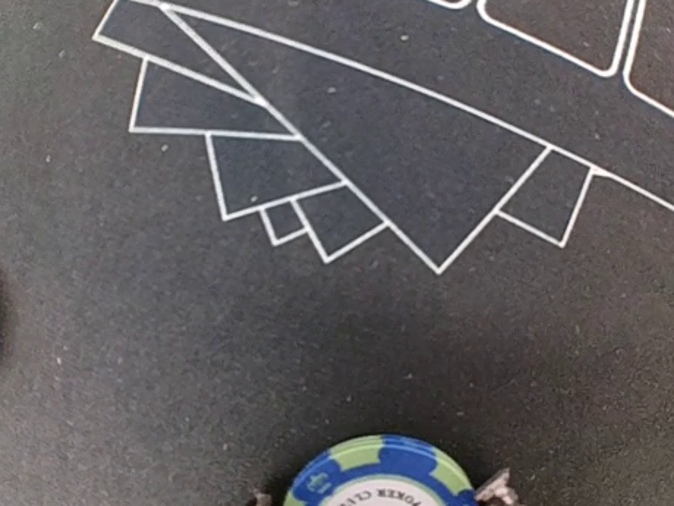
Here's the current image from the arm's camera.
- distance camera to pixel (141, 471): 9.5 cm
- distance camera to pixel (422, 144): 9.3 cm
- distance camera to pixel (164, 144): 9.6 cm
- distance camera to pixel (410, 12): 9.4 cm
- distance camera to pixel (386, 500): 8.1 cm
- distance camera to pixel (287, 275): 9.4 cm
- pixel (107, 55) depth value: 9.7 cm
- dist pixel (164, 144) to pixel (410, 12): 5.7 cm
